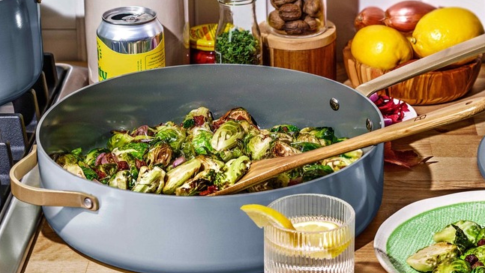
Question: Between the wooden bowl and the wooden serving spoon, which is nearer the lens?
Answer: the wooden serving spoon

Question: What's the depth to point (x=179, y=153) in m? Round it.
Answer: 1.2 metres

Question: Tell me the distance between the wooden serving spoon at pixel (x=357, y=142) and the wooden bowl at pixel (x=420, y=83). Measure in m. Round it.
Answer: 0.3 metres

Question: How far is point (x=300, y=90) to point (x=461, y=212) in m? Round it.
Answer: 0.2 metres

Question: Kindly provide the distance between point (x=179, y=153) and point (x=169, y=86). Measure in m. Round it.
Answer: 0.1 metres

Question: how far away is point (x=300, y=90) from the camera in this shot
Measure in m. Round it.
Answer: 1.3 metres

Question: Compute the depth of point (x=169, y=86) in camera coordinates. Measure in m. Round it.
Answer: 1.3 metres

